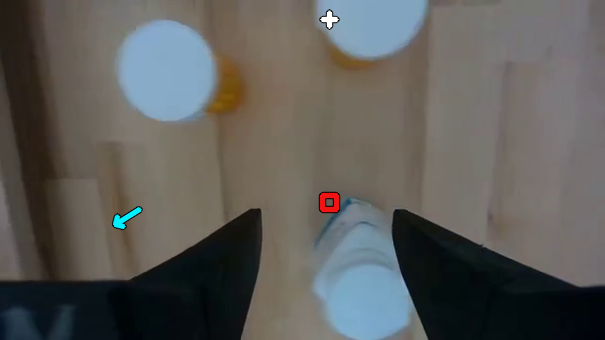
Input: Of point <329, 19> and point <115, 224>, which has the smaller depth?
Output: Point <329, 19>
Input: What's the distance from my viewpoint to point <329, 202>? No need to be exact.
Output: 22 centimetres
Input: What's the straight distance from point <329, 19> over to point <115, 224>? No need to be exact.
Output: 21 centimetres
